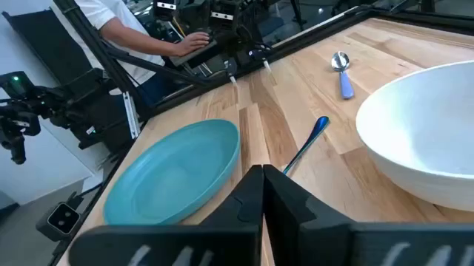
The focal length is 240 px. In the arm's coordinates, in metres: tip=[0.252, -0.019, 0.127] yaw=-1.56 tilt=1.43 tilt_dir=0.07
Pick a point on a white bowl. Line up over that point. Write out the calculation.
White bowl: pixel (415, 118)
Spot straight below the gripper: below the picture
Gap right in the picture ≈ 0.133 m
Gap up in the picture ≈ 0.125 m
Picture right, in the arm's axes = (cos(yaw), sin(yaw)) = (cos(-1.56), sin(-1.56)) = (0.011, -1.000)
Picture up, in the arm's axes = (-sin(yaw), cos(yaw)) = (1.000, 0.011)
Move = gap right · picture right + gap up · picture up = 0.133 · (0.011, -1.000) + 0.125 · (1.000, 0.011) = (0.126, -0.132) m
Target = tip + move = (0.252, -0.019) + (0.126, -0.132) = (0.378, -0.151) m
Length of the move = √(0.126² + (-0.132)²) = 0.182 m
Lined up already (within 0.02 m)? 0.182 ≥ 0.02, so no
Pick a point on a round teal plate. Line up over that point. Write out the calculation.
Round teal plate: pixel (180, 172)
Spot straight below the gripper: below the picture
Gap right in the picture ≈ -0.183 m
Gap up in the picture ≈ 0.245 m
Picture right, in the arm's axes = (cos(yaw), sin(yaw)) = (cos(-1.56), sin(-1.56)) = (0.011, -1.000)
Picture up, in the arm's axes = (-sin(yaw), cos(yaw)) = (1.000, 0.011)
Move = gap right · picture right + gap up · picture up = -0.183 · (0.011, -1.000) + 0.245 · (1.000, 0.011) = (0.243, 0.186) m
Target = tip + move = (0.252, -0.019) + (0.243, 0.186) = (0.495, 0.167) m
Length of the move = √(0.243² + 0.186²) = 0.306 m
Lined up already (within 0.02 m)? 0.306 ≥ 0.02, so no
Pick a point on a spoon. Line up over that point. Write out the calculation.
Spoon: pixel (339, 61)
Spot straight below the gripper: below the picture
Gap right in the picture ≈ 0.155 m
Gap up in the picture ≈ 0.406 m
Picture right, in the arm's axes = (cos(yaw), sin(yaw)) = (cos(-1.56), sin(-1.56)) = (0.011, -1.000)
Picture up, in the arm's axes = (-sin(yaw), cos(yaw)) = (1.000, 0.011)
Move = gap right · picture right + gap up · picture up = 0.155 · (0.011, -1.000) + 0.406 · (1.000, 0.011) = (0.408, -0.151) m
Target = tip + move = (0.252, -0.019) + (0.408, -0.151) = (0.660, -0.170) m
Length of the move = √(0.408² + (-0.151)²) = 0.435 m
Lined up already (within 0.02 m)? 0.435 ≥ 0.02, so no
